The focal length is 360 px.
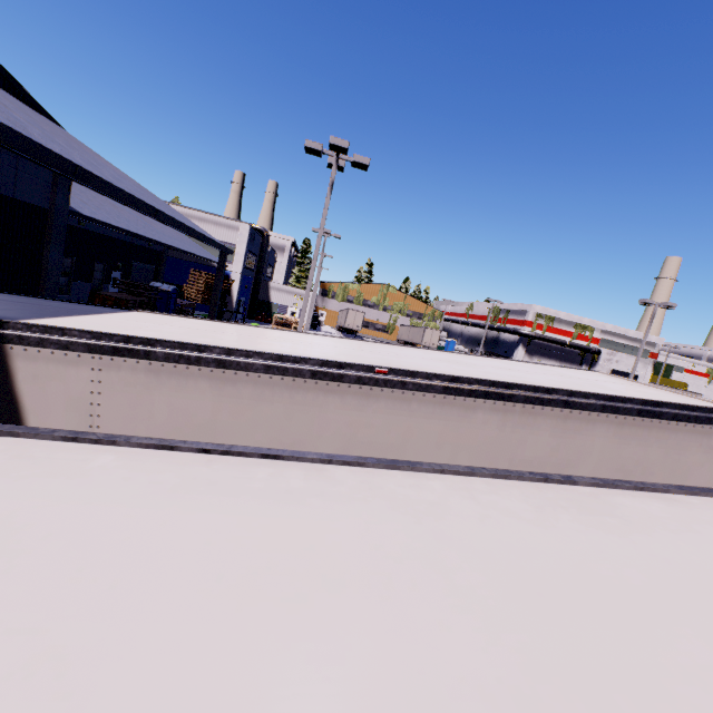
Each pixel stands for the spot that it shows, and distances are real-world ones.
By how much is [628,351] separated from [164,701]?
70103 mm

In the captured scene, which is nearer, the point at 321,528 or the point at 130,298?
the point at 321,528

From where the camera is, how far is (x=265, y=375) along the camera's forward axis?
12.3 ft

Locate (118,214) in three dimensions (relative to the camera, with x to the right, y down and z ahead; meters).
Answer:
(-13.23, -7.90, 19.83)

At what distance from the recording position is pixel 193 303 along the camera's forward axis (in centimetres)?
2875

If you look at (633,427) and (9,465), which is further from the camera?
(633,427)

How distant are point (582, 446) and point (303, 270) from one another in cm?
6143

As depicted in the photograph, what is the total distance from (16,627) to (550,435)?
15.2 feet

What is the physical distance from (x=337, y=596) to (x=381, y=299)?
68.0 metres

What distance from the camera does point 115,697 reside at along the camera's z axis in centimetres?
57

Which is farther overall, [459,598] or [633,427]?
[633,427]

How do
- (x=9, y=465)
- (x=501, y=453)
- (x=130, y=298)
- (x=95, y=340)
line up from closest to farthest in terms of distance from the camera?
(x=9, y=465) → (x=95, y=340) → (x=501, y=453) → (x=130, y=298)

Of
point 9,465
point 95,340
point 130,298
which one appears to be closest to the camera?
point 9,465

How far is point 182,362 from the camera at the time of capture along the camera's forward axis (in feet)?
11.9

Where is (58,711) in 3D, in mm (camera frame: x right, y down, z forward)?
(-456, 542, 545)

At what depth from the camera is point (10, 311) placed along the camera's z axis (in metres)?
4.11

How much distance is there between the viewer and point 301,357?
3.75m

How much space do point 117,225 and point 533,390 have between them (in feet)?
63.3

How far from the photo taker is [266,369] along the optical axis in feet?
12.2

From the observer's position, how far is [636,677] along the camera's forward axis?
29.0 inches

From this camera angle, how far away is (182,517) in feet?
3.37

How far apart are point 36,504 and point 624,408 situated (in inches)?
206

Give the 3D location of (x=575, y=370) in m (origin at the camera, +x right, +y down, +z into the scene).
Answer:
(4.16, 0.26, 6.78)
